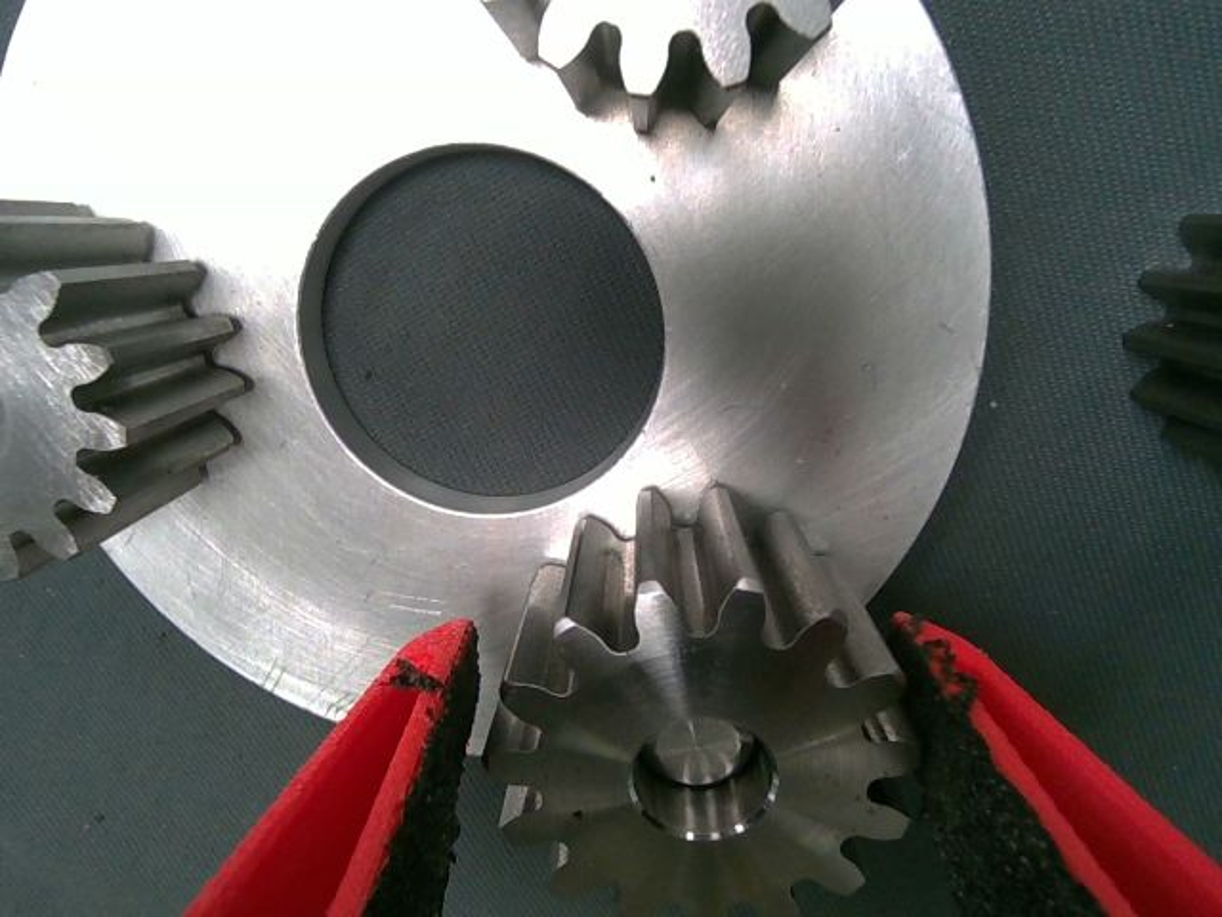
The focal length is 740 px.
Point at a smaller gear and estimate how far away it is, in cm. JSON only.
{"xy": [111, 392], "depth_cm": 7.9}
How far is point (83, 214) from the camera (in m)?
0.09
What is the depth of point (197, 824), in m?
0.13
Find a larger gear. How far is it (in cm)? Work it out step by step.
Location: (697, 726)
Opposite edges: (503, 701), (896, 701)
Span in pixels = 896 − 503 = 393 px
Actual span ≈ 4.3 cm
Distance from the camera = focal length × actual span ÷ span in pixels = 740 × 4.3 ÷ 393 = 8.1 cm
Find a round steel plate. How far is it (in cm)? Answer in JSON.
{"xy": [812, 234], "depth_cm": 9.5}
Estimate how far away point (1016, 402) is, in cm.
10.7
